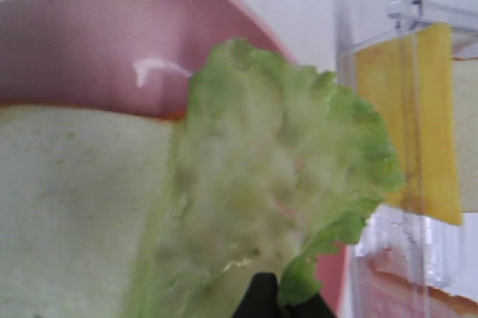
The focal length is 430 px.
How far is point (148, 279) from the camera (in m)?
0.15
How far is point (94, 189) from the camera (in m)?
0.14
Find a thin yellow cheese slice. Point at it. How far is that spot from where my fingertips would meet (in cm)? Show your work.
Where the fingertips would meet: pixel (278, 303), depth: about 12.1 cm
Thin yellow cheese slice: pixel (404, 74), depth: about 20.4 cm
Ahead = object depth - fingertip depth = 20.4 - 12.1 = 8.3 cm
Right of the fingertips: about 5.9 cm
Down from the fingertips: about -8.6 cm
Distance = sqrt(ahead^2 + right^2 + down^2) = sqrt(8.3^2 + 5.9^2 + (-8.6)^2) = 13.3 cm
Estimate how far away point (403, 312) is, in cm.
23.0
